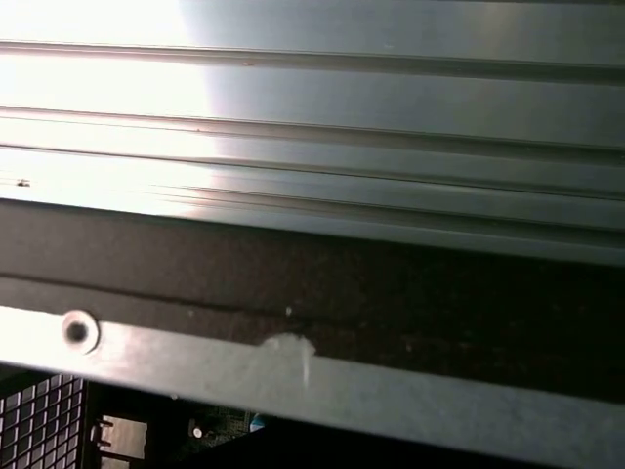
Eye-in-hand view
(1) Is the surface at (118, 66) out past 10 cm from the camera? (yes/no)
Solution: yes
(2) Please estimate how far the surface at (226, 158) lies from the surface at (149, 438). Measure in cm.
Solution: It's about 14.3 cm.
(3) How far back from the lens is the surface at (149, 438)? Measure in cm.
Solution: Roughly 17.2 cm.
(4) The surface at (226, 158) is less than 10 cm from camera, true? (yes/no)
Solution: no
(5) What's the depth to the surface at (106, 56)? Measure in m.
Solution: The depth is 0.223 m.
